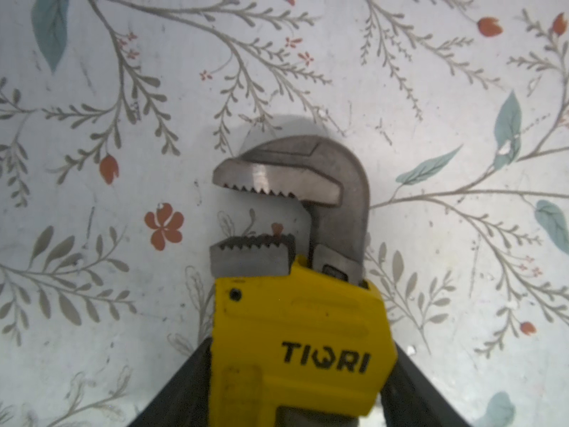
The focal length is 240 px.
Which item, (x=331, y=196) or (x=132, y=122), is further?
(x=132, y=122)

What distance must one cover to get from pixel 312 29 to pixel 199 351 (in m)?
0.12

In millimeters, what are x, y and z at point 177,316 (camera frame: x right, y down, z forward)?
(-44, 39, 101)

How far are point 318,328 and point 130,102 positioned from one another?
108 mm

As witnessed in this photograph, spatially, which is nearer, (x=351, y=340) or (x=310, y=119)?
(x=351, y=340)

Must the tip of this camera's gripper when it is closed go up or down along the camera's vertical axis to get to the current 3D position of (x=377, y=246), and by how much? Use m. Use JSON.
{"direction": "up", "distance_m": 0.039}

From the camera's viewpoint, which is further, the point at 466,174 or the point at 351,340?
the point at 466,174

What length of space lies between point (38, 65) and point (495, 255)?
0.20 metres

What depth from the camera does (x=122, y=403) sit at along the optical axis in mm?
103

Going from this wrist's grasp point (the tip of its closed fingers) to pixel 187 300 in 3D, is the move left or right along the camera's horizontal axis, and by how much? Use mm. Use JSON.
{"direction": "left", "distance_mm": 44}

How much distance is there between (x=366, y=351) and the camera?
0.07 meters

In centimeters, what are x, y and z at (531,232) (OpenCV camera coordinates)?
(10.0, 0.7, 9.2)

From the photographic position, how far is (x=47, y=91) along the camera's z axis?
0.336 feet

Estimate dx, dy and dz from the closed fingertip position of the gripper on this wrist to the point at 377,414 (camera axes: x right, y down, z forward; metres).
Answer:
(0.034, 0.026, 0.003)

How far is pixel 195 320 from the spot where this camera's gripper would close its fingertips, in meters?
0.04

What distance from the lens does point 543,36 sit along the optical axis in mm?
90

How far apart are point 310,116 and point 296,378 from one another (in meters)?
0.09

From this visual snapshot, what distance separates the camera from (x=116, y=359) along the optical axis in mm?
103

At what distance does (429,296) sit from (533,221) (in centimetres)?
5.0

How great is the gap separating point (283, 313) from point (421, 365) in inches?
2.68

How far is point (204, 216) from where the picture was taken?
0.10 meters

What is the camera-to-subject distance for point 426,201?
9.4cm

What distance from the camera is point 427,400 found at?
0.06 metres

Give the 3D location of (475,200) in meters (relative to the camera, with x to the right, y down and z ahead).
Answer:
(0.077, -0.005, 0.093)

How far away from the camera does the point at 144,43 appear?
0.10m
